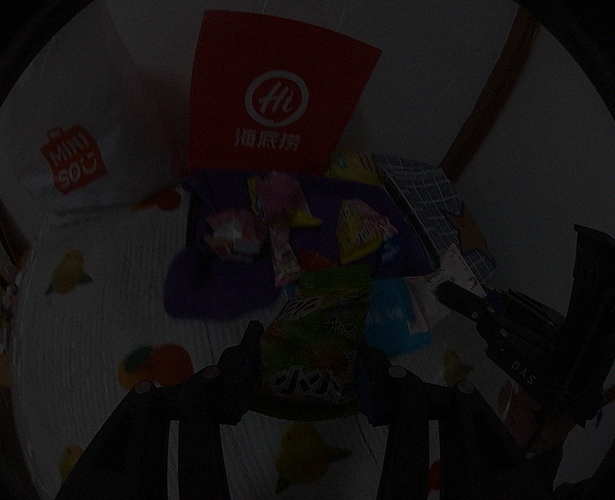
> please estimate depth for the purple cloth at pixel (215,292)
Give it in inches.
About 8.1 inches
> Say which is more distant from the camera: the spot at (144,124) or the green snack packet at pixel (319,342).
The spot at (144,124)
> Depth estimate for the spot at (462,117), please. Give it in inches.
About 18.0 inches
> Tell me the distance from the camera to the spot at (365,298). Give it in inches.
About 4.2 inches
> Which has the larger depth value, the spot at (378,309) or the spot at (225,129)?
The spot at (225,129)
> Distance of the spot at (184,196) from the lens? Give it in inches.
About 12.3 inches
